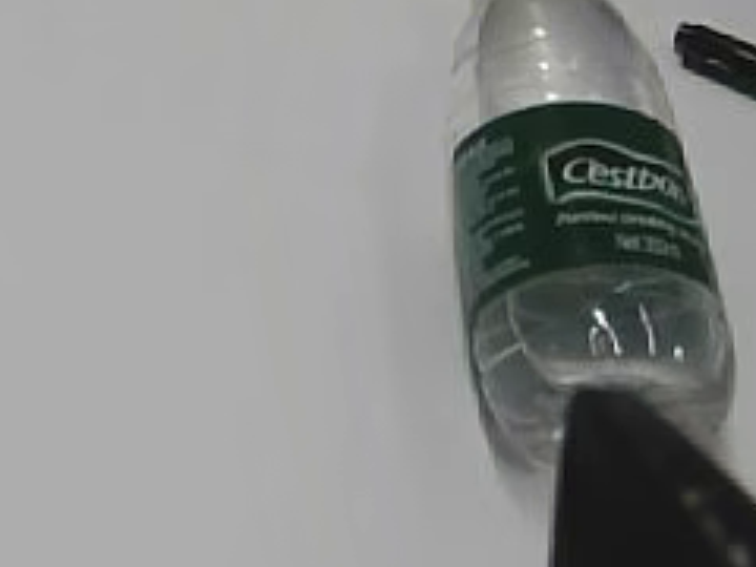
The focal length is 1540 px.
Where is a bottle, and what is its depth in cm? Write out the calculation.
Location: (584, 259)
Edge pixels: (454, 197), (681, 157)
Apparent size = √((681 − 454)² + (197 − 157)²) = 230 px
Actual size ≈ 5.4 cm
Distance = focal length × actual size ÷ apparent size = 1540 × 5.4 ÷ 230 = 36.2 cm
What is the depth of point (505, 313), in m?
0.352
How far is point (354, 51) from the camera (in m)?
0.488
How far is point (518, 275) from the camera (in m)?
0.350
